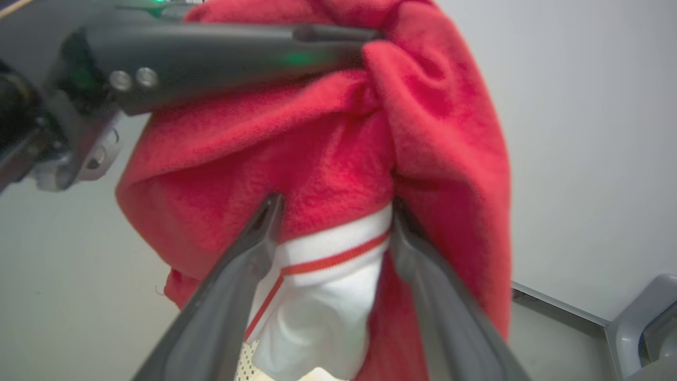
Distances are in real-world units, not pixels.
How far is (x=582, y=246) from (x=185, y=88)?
0.709 m

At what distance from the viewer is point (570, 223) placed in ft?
1.629

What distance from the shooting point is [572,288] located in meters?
0.548

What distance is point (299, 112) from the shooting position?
0.078m

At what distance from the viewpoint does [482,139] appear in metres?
0.073

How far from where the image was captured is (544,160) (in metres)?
0.476

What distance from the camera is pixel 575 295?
54.9 centimetres

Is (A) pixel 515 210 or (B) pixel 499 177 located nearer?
(B) pixel 499 177

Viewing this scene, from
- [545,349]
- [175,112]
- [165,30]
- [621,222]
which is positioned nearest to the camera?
[165,30]

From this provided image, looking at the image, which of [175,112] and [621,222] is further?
[621,222]

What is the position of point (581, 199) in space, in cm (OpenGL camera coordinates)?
(46.8, -2.0, -47.1)

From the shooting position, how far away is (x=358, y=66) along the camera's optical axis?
8.4 cm

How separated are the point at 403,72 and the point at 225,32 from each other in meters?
0.052

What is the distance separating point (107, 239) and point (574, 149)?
1.117 m

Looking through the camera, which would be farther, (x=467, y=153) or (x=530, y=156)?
(x=530, y=156)

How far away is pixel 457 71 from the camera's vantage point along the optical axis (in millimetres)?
75

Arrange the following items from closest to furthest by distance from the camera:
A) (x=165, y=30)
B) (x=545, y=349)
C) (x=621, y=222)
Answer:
(x=165, y=30) < (x=621, y=222) < (x=545, y=349)

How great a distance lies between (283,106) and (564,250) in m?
0.686

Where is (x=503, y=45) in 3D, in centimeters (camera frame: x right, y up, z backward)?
(29.3, 25.1, -43.7)

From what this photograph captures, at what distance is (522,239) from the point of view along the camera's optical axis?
561 mm

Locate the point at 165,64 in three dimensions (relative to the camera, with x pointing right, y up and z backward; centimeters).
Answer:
(-4.7, 3.5, -7.0)

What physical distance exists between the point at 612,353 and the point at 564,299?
0.409 ft

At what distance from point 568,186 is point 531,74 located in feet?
0.730
